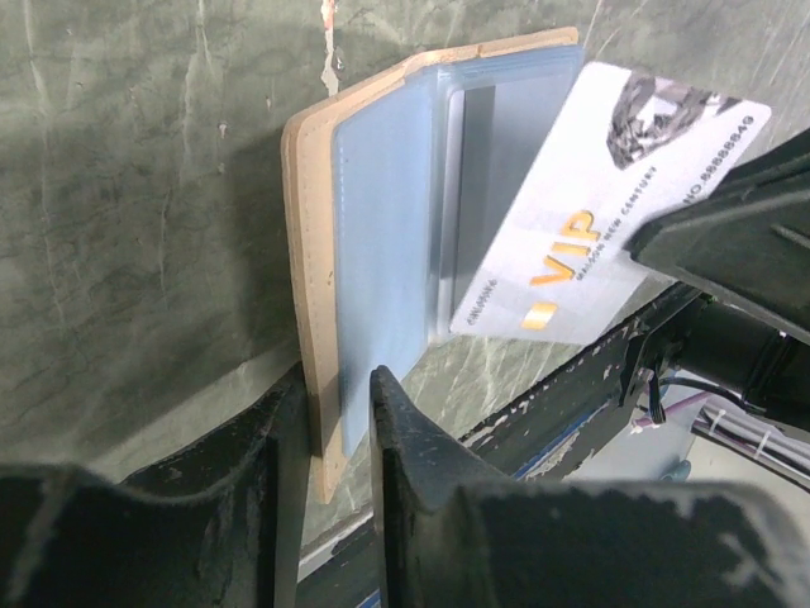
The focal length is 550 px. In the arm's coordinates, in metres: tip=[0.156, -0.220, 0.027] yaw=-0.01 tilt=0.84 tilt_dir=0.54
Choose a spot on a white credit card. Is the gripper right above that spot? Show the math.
White credit card: at (649, 136)
Where the gripper would land: (340, 371)
Gap right in the picture: about 0.063 m
Gap up in the picture: about 0.061 m
Picture right, in the arm's axes = (cos(yaw), sin(yaw)) = (cos(-0.01), sin(-0.01)) = (1.000, -0.010)
Picture up, in the arm's axes = (-sin(yaw), cos(yaw)) = (0.010, 1.000)
Move = gap right * picture right + gap up * picture up = 0.063 * (1.000, -0.010) + 0.061 * (0.010, 1.000) = (0.064, 0.060) m
New position = tip + move = (0.156, -0.220) + (0.064, 0.060) = (0.220, -0.160) m
Distance to move = sqrt(0.064^2 + 0.060^2) = 0.088 m
Lined up (within 0.02 m)? 0.088 >= 0.02, so no
